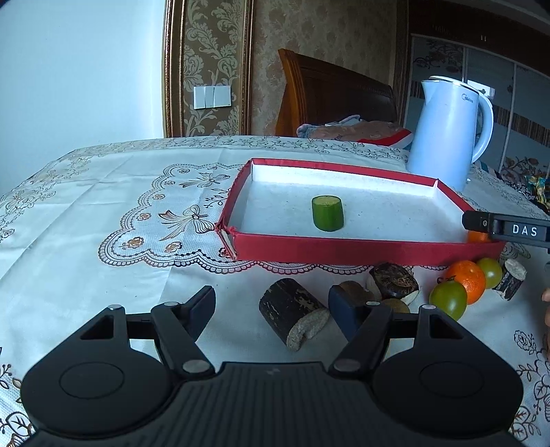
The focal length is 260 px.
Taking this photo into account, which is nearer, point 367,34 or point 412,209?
point 412,209

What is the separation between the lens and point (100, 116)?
0.681 metres

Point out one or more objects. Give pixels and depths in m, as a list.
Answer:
- table (85,213): 0.276 m

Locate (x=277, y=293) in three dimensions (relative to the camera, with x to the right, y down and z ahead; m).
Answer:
(0.003, 0.040, 0.156)

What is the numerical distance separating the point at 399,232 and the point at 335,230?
0.268 ft

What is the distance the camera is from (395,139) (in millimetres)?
1464

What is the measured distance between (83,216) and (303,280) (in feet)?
0.934

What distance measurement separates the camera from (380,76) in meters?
2.082

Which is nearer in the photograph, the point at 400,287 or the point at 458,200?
the point at 400,287

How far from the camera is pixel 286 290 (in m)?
0.158

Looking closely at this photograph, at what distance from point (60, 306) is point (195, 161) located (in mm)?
360

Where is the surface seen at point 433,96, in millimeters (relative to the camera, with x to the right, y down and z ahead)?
(328, -270, 398)

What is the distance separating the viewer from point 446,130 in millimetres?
404

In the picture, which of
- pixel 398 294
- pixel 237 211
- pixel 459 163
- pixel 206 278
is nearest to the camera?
pixel 398 294

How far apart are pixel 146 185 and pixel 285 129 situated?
1044mm

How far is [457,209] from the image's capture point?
0.314m

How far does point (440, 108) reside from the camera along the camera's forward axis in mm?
396

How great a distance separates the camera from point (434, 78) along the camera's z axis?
0.385m
